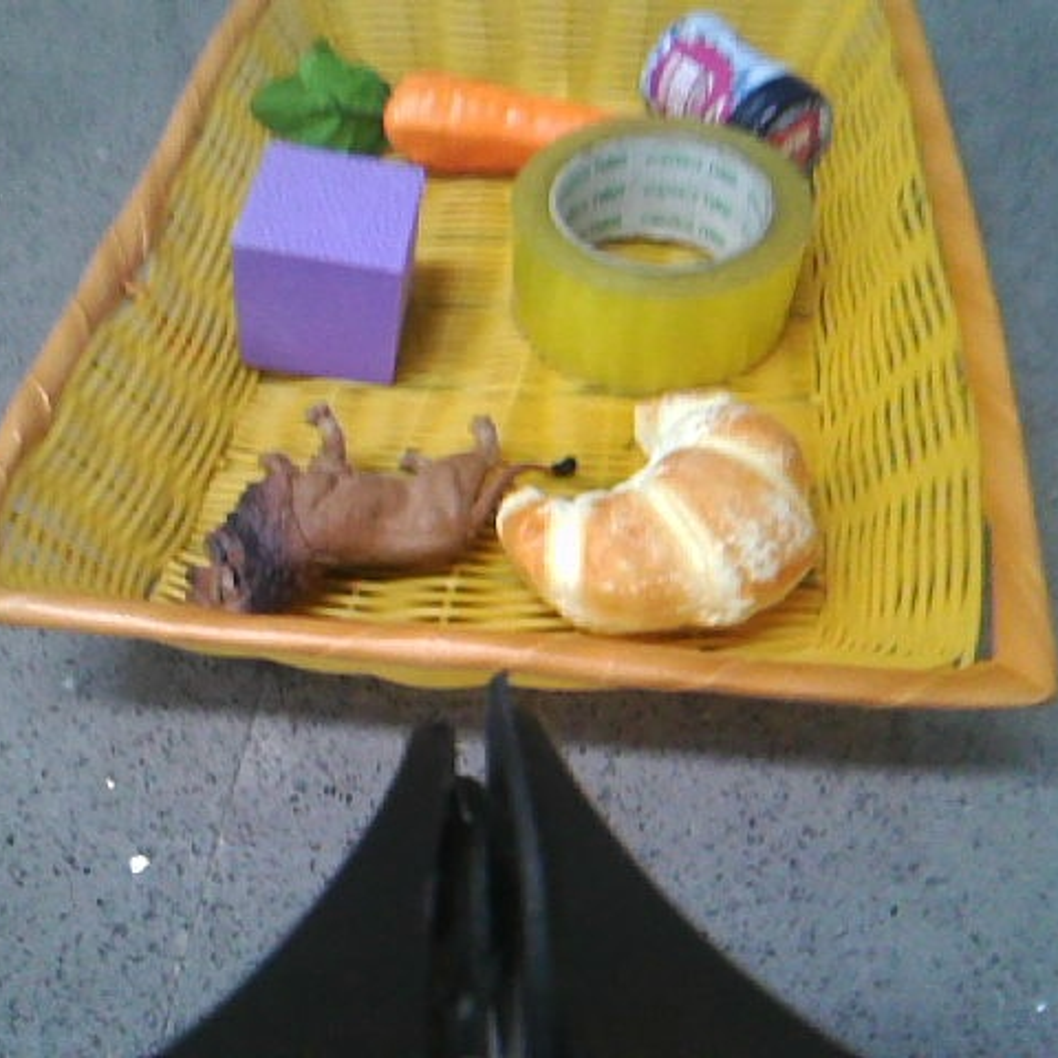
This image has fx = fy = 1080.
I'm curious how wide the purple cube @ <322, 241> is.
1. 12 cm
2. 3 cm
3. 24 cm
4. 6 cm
4
